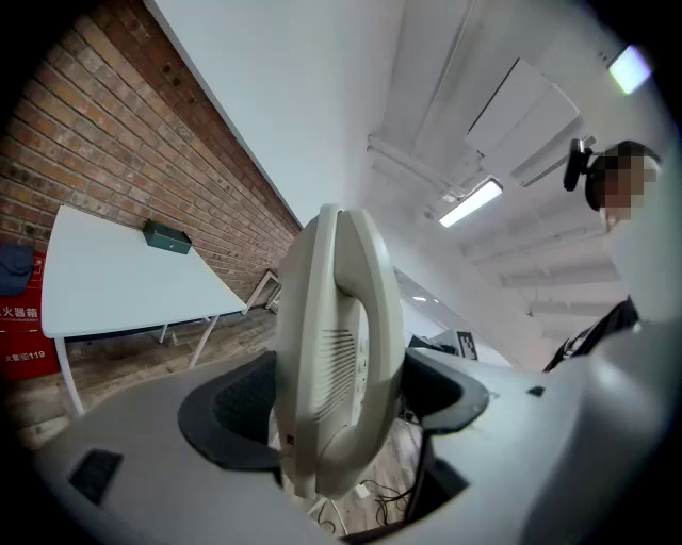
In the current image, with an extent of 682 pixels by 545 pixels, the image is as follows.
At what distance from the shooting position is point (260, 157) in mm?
768

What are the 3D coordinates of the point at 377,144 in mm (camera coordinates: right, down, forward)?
(472, -1638, 1672)

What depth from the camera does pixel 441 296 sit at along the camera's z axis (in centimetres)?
339.4

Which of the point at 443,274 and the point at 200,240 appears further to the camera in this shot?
the point at 443,274

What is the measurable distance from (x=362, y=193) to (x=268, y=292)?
8.421ft

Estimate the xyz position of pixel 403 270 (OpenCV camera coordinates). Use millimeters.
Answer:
(1434, -80, 3514)

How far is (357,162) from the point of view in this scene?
188.4 centimetres

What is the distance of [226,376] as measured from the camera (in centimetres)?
6.1

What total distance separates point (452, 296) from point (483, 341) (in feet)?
5.832

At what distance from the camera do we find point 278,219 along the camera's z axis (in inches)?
62.27

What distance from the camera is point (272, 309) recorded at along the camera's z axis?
2917 millimetres

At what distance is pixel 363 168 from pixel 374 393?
2.774 meters

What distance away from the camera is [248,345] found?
5.347 ft

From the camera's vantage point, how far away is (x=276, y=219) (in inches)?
61.27

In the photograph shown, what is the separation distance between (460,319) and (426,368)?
15.263 feet

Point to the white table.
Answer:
(117, 282)

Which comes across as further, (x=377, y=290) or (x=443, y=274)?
(x=443, y=274)

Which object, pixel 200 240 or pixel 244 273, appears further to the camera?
pixel 244 273
